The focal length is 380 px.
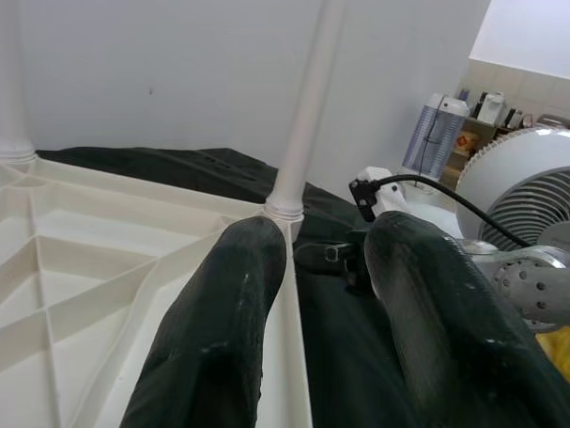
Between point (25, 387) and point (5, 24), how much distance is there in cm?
39.0

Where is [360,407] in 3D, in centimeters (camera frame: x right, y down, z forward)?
(5.9, 15.3, 30.0)

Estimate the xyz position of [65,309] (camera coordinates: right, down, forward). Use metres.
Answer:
(-0.167, 0.073, 0.290)

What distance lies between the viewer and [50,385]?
0.24 meters

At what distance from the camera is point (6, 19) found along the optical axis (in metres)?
0.41

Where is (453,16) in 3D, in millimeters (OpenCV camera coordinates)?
(400, -470, 886)

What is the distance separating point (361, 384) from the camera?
1.063ft

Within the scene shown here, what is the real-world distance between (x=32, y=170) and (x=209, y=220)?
0.704ft

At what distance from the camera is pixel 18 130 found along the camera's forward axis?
0.45 m

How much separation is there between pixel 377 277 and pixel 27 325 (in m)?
0.28

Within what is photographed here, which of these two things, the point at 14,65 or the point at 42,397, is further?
the point at 14,65

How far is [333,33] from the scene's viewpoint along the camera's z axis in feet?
1.39

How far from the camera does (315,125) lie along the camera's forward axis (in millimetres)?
459

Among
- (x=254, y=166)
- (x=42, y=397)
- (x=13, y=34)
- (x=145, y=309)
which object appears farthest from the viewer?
(x=254, y=166)

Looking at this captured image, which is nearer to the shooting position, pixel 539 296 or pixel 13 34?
pixel 539 296

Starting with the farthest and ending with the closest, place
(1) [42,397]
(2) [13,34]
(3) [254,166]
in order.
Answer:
1. (3) [254,166]
2. (2) [13,34]
3. (1) [42,397]

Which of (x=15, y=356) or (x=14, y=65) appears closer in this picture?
(x=15, y=356)

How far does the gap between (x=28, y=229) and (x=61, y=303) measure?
12.7cm

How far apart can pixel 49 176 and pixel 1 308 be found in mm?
210

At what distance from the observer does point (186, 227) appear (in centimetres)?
44.2

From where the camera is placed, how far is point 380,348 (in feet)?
1.22

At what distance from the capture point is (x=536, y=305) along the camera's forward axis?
0.28 metres

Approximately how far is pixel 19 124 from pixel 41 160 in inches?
1.92
